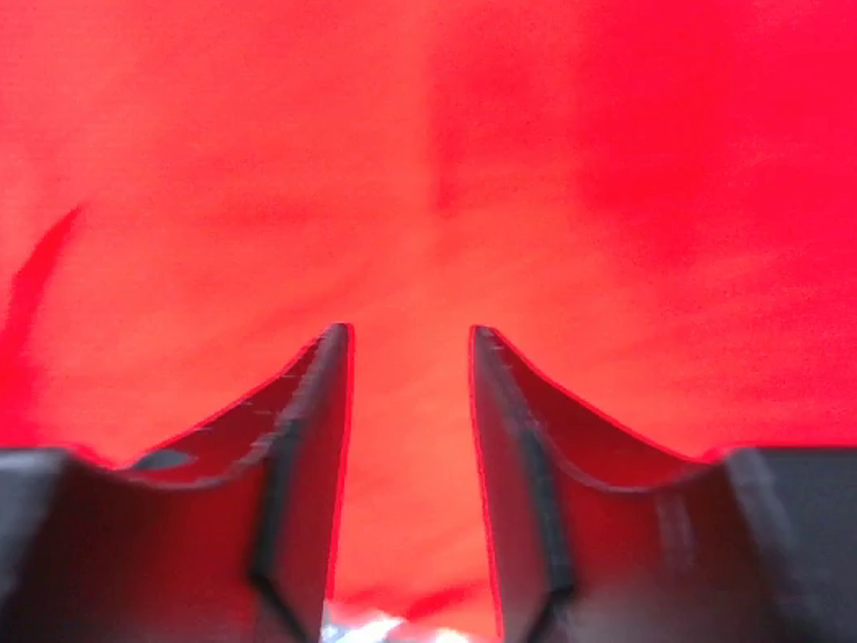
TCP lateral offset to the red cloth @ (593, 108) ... 0.065 m right
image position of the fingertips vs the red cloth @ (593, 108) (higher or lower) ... lower
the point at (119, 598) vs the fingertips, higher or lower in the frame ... lower
